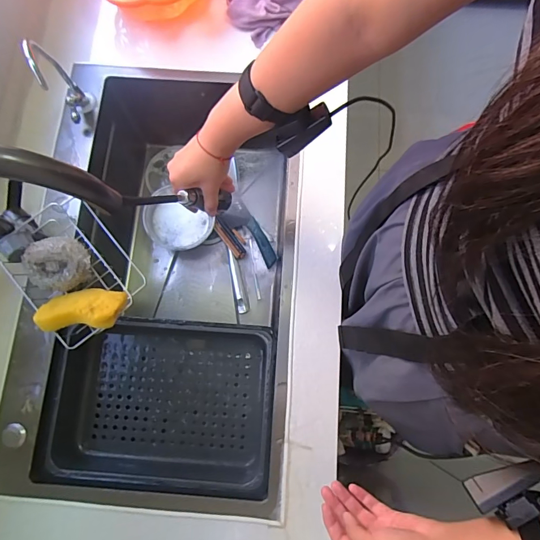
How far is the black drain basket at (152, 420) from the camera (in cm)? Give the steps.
Opposite edges: (41, 408), (272, 408)
True span ~ 38.6 cm
Span in pixels = 272 - 41 = 231 px
Focal length ~ 380 px
Depth = focal length * true span / span in pixels = 380 * 38.6 / 231 = 63.5 cm
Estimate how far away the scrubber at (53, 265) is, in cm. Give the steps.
Opposite edges: (21, 264), (91, 264)
True span ~ 9.5 cm
Span in pixels = 91 - 21 = 70 px
Depth = focal length * true span / span in pixels = 380 * 9.5 / 70 = 51.6 cm
